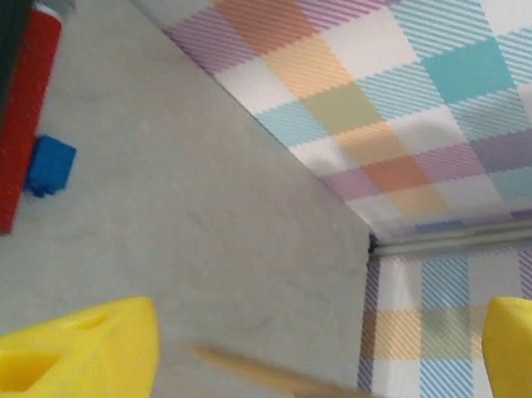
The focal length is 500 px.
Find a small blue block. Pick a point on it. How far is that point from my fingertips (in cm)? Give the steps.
Where the fingertips would meet: pixel (322, 324), depth ≈ 9.3 cm
Small blue block: pixel (52, 161), depth ≈ 40.6 cm
Ahead = object depth - fingertip depth = 40.6 - 9.3 = 31.3 cm
Right of the fingertips ≈ -22.0 cm
Down from the fingertips ≈ -1.5 cm
Total distance = √(ahead² + right² + down²) = √(31.3² + (-22.0)² + (-1.5)²) = 38.3 cm
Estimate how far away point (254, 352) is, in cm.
60.4
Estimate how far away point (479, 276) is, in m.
0.86
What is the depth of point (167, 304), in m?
0.51
